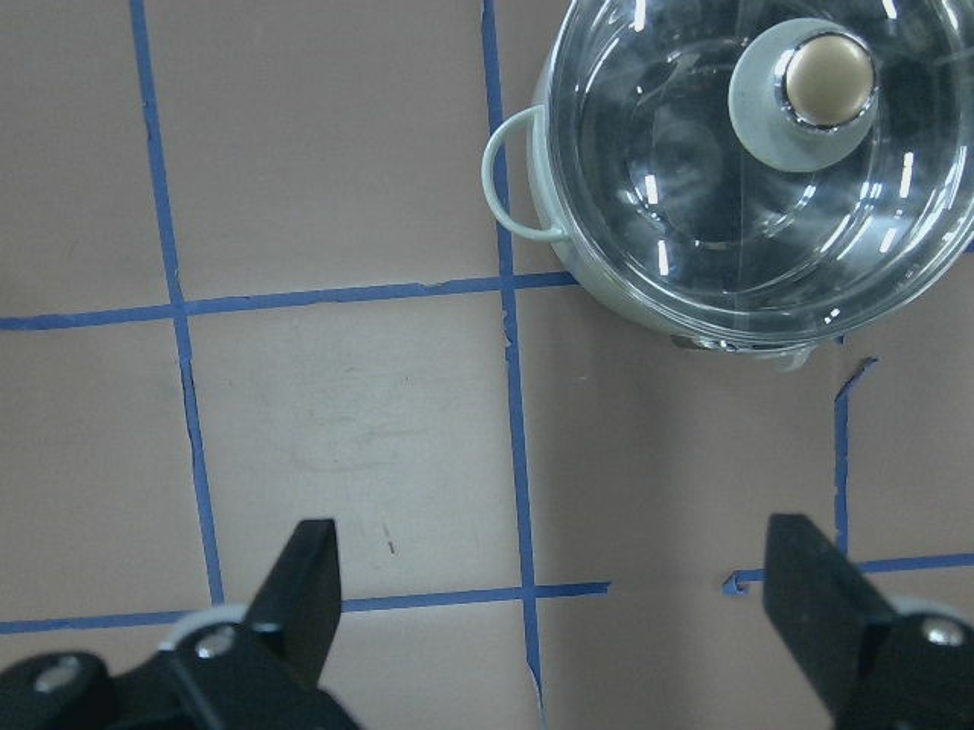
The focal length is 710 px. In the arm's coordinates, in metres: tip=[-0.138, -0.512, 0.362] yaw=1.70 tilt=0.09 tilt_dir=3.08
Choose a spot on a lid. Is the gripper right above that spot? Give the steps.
Lid: pixel (681, 160)
Going straight down, the gripper lands at: (518, 358)
Gap right in the picture ≈ 0.103 m
Gap up in the picture ≈ 0.130 m
Picture right, in the arm's axes = (cos(yaw), sin(yaw)) = (cos(1.70), sin(1.70)) = (-0.129, 0.992)
Picture up, in the arm's axes = (-sin(yaw), cos(yaw)) = (-0.992, -0.129)
Move = gap right × picture right + gap up × picture up = 0.103 × (-0.129, 0.992) + 0.130 × (-0.992, -0.129) = (-0.142, 0.085) m
Goal = tip + move = (-0.138, -0.512) + (-0.142, 0.085) = (-0.280, -0.427) m
Distance to move = √((-0.142)² + 0.085²) = 0.165 m
Lined up (within 0.02 m)? 0.165 ≥ 0.02, so no
